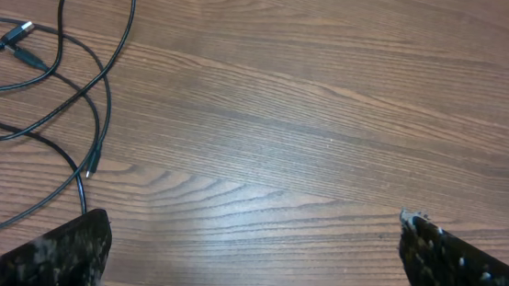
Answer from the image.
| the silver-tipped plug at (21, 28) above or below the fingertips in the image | above |
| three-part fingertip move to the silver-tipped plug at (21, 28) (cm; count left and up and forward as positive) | (29, 2, 30) |
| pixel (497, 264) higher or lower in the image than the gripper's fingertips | lower |
